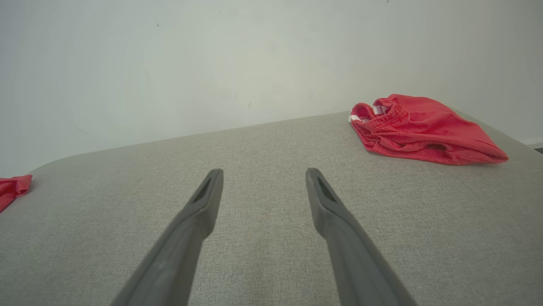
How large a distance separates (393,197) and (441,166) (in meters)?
0.089

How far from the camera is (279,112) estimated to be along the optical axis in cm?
61.3

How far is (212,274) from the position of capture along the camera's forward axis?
0.615 feet

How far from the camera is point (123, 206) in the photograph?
0.276 meters

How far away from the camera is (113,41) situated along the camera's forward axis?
523mm

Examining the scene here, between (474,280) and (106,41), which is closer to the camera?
(474,280)

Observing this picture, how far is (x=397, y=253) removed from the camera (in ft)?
0.578

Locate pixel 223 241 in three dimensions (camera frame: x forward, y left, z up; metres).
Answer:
(0.212, 0.048, -0.092)

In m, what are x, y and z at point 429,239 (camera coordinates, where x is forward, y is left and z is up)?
(0.181, -0.143, -0.078)

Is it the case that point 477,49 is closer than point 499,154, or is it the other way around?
point 499,154

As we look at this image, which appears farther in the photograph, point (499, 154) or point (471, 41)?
point (471, 41)

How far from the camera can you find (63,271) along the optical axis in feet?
0.693

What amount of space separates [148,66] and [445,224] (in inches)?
26.80

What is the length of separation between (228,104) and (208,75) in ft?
0.308

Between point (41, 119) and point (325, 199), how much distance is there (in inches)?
37.30

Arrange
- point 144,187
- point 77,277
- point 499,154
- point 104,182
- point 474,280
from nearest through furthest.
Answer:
point 474,280 → point 77,277 → point 499,154 → point 144,187 → point 104,182

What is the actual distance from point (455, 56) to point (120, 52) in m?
0.888

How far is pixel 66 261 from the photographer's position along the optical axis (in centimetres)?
22.1

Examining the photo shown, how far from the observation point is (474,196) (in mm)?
208

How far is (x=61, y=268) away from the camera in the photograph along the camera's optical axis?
0.707ft

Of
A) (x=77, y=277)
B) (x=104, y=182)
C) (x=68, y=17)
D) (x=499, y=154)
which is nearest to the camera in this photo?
(x=77, y=277)

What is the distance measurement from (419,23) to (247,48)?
43.0 centimetres

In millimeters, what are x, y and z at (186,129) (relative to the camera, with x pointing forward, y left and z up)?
(640, 259, 69)
